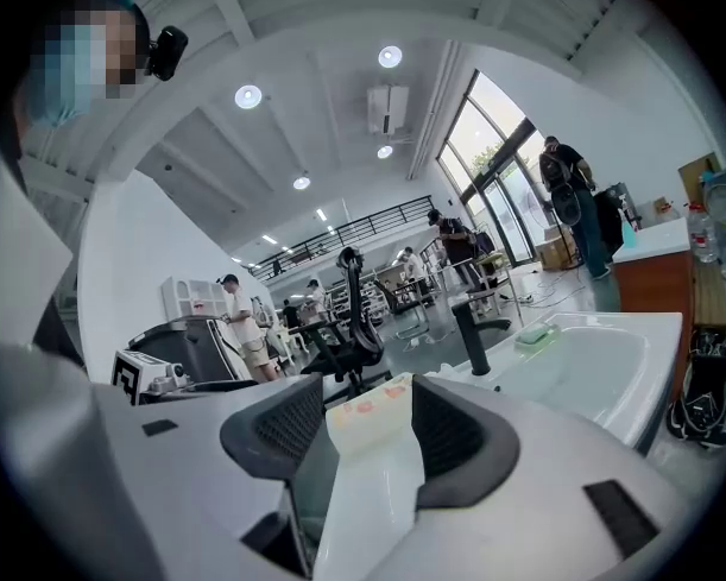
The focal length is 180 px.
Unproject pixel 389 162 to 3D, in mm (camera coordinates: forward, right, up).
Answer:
(5984, 992, 4945)

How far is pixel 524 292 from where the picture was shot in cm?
200.8

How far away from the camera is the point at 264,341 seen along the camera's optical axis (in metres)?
1.948

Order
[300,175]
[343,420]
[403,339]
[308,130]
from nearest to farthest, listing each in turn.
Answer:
[343,420]
[403,339]
[308,130]
[300,175]

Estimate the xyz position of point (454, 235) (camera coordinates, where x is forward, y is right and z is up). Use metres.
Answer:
(2.176, 1.218, 0.727)

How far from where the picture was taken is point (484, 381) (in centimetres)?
33.9

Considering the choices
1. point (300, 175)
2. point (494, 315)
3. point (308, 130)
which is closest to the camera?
point (494, 315)

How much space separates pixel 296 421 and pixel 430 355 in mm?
1828

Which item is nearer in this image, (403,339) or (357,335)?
(357,335)

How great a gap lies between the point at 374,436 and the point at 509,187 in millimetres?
5257

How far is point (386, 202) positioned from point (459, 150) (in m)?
3.149

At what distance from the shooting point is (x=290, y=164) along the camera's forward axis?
5074 mm

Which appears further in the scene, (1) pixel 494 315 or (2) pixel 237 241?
(2) pixel 237 241

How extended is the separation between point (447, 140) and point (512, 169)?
2514mm

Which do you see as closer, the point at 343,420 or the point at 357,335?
the point at 343,420

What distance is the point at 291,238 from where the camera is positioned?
6500mm

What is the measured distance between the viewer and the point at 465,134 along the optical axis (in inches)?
139.44

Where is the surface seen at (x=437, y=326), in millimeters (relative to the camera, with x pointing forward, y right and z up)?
(2464, 1083, -520)

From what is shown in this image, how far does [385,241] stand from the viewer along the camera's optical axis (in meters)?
6.177

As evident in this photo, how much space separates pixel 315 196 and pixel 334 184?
83.2cm

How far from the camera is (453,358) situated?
4.611 feet

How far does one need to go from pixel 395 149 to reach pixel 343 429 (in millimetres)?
7514

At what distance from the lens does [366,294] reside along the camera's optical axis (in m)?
6.371
